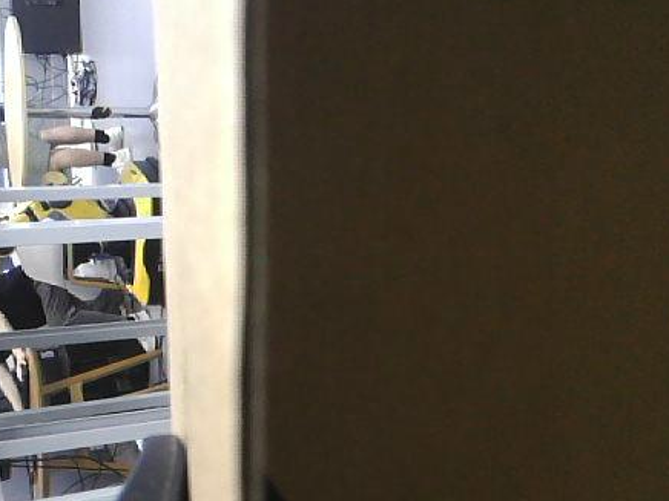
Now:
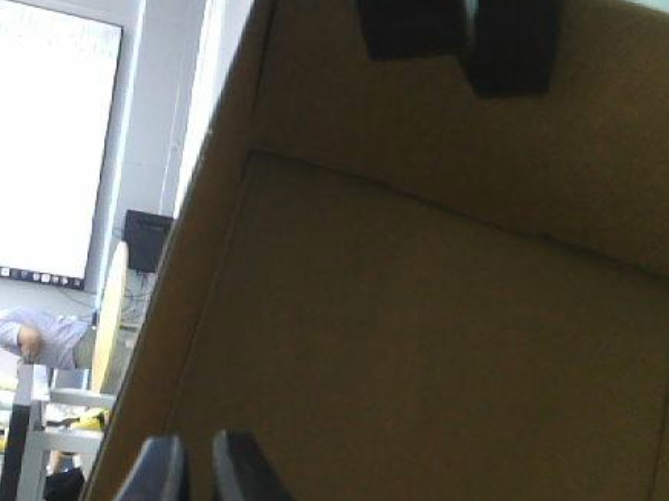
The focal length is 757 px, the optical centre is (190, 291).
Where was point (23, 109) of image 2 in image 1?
out of view
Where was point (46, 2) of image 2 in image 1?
out of view
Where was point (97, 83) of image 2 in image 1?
out of view
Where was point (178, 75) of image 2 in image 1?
out of view
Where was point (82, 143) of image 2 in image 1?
out of view
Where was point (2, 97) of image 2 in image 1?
out of view
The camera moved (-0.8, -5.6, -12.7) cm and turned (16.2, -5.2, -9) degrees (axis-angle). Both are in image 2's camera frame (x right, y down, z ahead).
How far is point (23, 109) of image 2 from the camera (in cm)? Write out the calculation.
Same point in image 1: out of view, so can't triangulate
Depth: about 494.9 cm
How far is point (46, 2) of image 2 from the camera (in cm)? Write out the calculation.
Same point in image 1: out of view, so can't triangulate
Depth: about 483.2 cm
